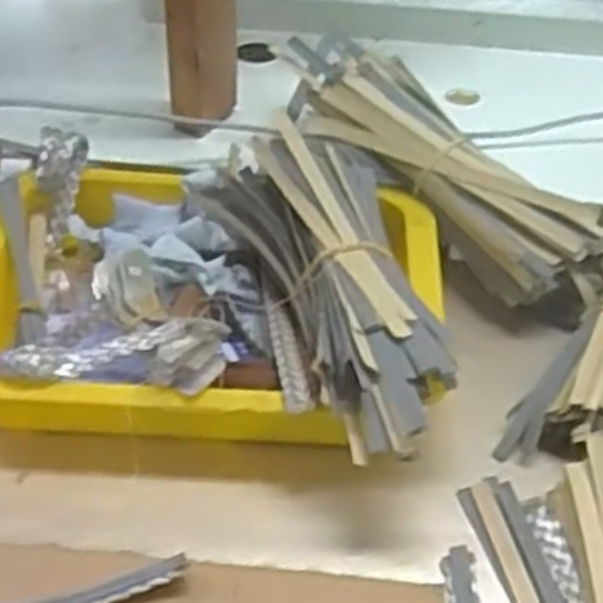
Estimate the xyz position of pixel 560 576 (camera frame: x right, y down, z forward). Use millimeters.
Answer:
(113, 119, 460)

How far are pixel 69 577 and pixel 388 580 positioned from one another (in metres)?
0.137

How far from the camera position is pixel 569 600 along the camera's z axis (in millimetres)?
452

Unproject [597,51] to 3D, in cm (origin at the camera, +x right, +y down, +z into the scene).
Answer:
(22.4, -18.9, 79.0)

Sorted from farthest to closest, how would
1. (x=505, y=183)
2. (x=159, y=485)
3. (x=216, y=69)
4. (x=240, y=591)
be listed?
(x=216, y=69) > (x=505, y=183) > (x=159, y=485) > (x=240, y=591)

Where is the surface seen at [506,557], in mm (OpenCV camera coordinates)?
(92, 114, 472)

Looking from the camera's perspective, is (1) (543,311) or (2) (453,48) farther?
(2) (453,48)

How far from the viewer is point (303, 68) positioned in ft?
2.147

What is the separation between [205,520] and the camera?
480mm

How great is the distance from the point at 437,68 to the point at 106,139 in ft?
0.871

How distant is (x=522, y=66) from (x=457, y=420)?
366 mm

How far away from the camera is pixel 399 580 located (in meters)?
0.461

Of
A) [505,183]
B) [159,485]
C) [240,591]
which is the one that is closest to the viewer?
[240,591]

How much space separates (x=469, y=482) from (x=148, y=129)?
12.46 inches

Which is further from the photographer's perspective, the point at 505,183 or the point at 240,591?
the point at 505,183

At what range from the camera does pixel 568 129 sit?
2.262 ft

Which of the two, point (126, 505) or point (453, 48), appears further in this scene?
point (453, 48)

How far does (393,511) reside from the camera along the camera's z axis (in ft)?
1.606

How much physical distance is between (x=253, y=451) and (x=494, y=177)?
0.213m

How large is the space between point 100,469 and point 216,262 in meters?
0.145

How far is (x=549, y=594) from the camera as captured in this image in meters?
0.457

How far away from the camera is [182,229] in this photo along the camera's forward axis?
1.961 feet

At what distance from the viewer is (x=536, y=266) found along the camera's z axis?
57.1cm
